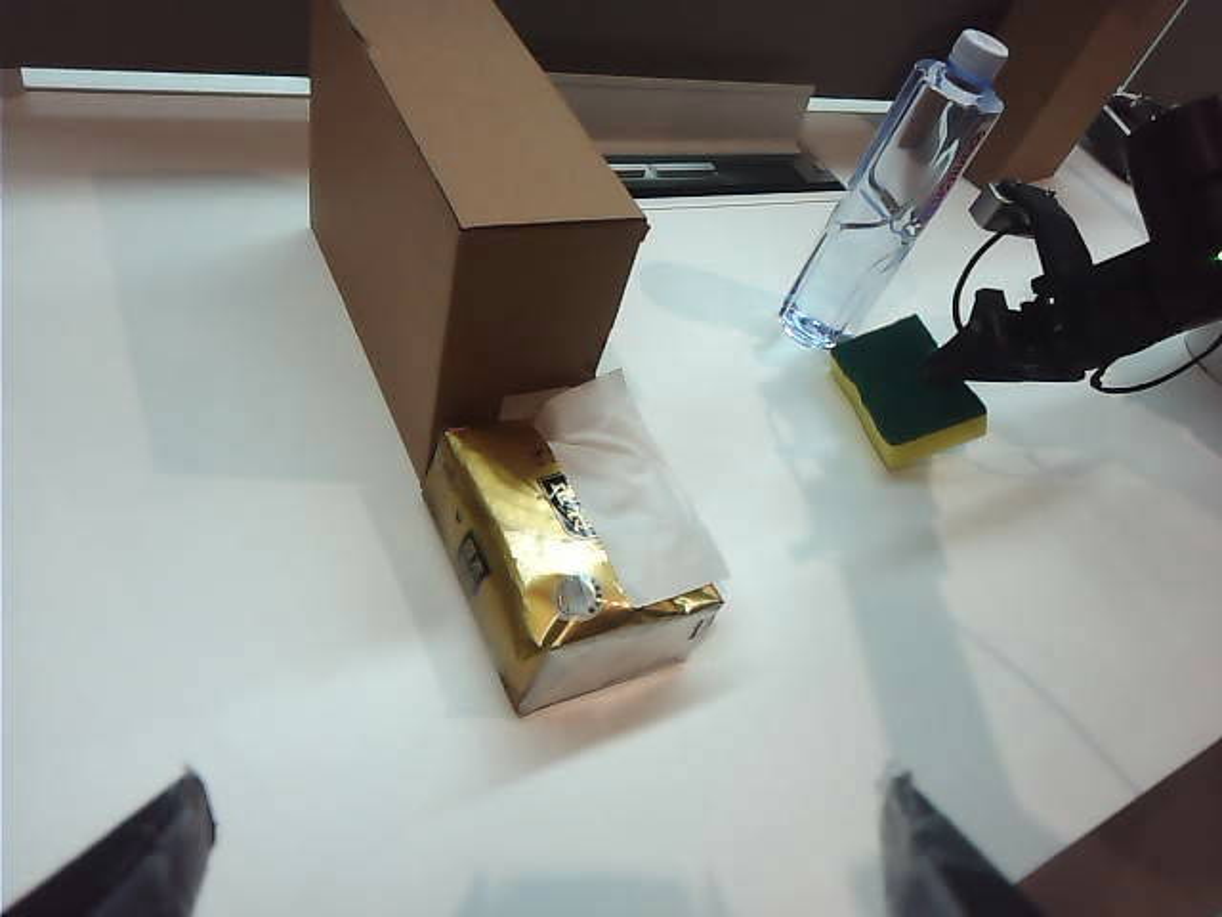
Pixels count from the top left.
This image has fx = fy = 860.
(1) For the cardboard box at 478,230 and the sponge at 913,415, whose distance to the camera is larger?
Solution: I'd go with the sponge.
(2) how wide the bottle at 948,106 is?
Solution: Somewhere near 6.1 cm.
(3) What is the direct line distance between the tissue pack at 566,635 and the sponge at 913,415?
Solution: Straight line: 33.7 cm.
